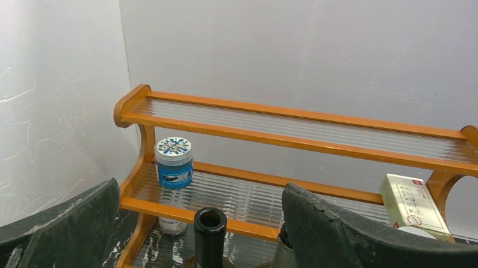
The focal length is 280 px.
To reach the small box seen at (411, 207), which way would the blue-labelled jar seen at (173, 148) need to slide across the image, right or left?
right
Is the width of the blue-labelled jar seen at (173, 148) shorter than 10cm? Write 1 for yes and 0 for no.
1
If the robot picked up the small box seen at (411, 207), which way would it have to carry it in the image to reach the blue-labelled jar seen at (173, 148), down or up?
up
